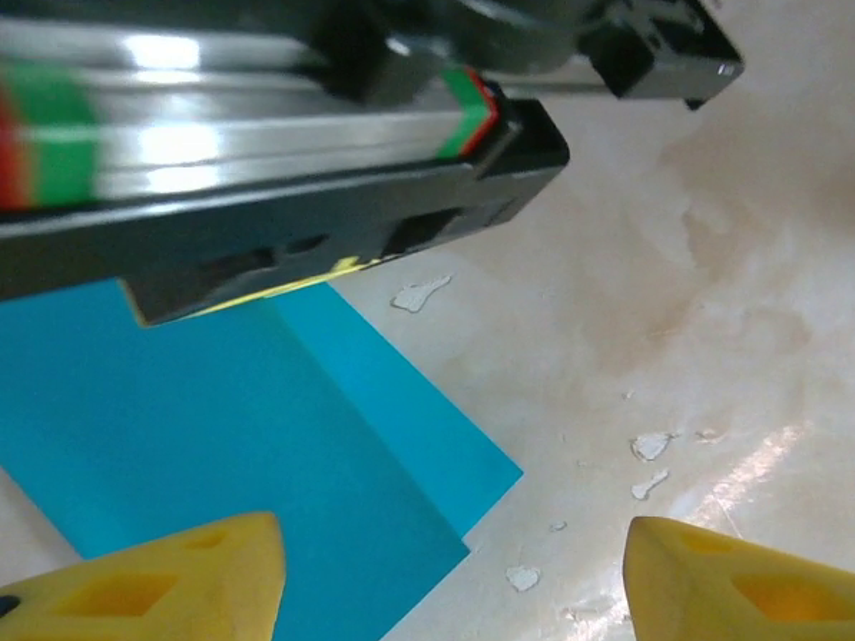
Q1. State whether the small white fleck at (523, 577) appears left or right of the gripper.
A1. right

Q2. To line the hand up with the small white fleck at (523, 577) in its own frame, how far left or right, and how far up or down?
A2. 1.8cm to the right, 4.7cm down

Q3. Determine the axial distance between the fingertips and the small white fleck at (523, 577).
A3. roughly 3.4cm

